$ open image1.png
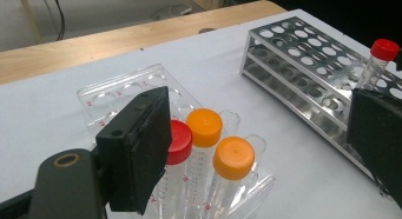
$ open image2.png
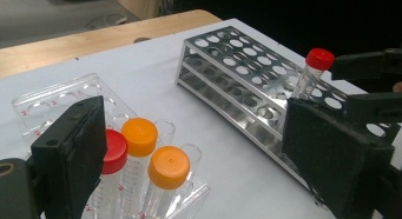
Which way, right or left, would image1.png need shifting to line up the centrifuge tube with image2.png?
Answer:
left
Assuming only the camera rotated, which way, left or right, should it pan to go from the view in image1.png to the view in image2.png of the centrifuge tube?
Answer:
right
